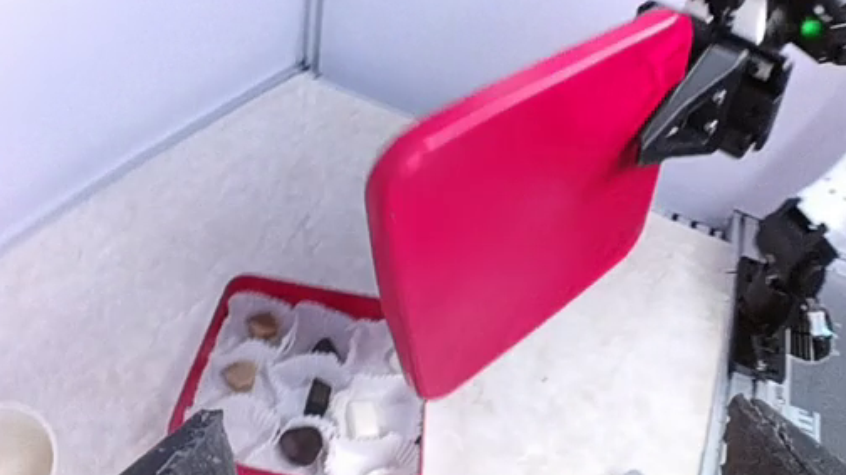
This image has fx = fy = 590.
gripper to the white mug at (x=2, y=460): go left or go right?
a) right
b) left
b
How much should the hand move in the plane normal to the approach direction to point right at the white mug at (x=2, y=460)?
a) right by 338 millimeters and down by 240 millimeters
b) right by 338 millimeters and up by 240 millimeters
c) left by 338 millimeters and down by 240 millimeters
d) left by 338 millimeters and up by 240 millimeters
c
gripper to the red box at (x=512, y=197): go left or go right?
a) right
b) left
a
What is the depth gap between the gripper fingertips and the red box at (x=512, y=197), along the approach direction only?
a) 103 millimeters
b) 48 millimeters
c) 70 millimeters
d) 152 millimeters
d
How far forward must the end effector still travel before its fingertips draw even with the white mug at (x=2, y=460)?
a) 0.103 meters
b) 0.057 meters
a
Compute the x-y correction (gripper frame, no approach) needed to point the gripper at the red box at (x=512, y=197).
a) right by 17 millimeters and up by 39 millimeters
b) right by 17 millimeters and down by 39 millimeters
b
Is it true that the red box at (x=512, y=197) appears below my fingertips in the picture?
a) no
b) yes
a
